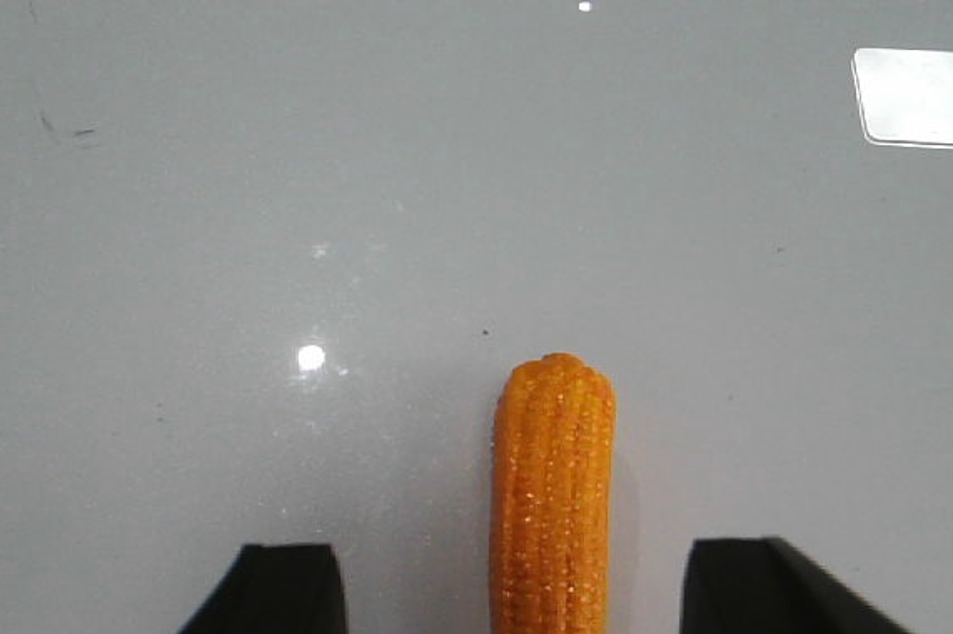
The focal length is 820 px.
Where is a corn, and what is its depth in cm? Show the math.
Location: (556, 404)
Edge pixels: (491, 548), (606, 553)
Size in the image = √((606 − 491)² + (553 − 548)²) = 115 px
Real size ≈ 4.0 cm
Distance = focal length × real size / size in the image = 820 × 4.0 / 115 = 28.5 cm
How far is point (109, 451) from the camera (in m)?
0.334
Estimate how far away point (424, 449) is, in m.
0.335
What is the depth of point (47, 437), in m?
0.337
